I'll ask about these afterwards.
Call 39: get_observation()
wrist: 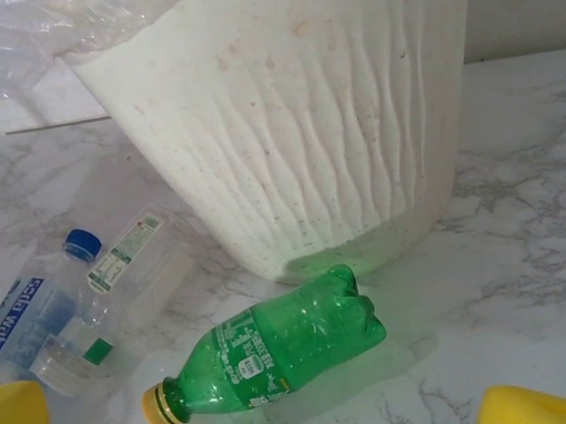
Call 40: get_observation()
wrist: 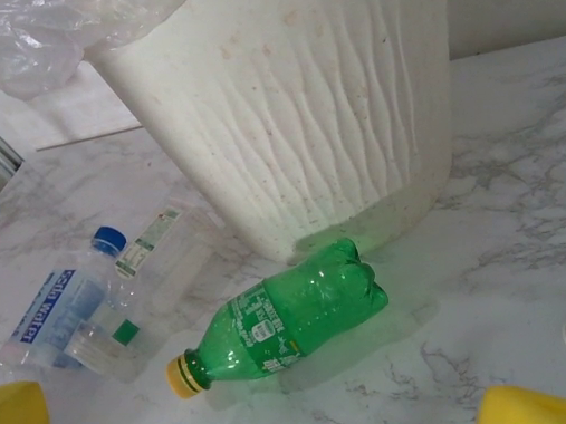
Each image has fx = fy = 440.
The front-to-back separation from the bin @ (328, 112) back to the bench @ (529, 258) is 5.3 centimeters.
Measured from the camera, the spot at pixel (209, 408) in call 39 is 26.2 centimeters away.
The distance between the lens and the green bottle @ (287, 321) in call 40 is 27.8 centimeters.
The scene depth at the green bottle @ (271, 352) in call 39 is 25.2 centimeters.
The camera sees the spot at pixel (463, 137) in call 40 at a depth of 40.3 centimeters.
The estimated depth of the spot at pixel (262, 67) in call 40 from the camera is 22.4 centimeters.
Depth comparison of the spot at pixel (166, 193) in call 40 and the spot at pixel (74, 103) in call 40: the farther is the spot at pixel (74, 103) in call 40.
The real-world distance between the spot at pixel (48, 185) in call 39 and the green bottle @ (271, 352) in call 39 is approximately 45.3 centimeters.
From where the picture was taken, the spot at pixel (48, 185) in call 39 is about 56.7 centimeters away.
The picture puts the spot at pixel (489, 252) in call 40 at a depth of 31.9 centimeters.
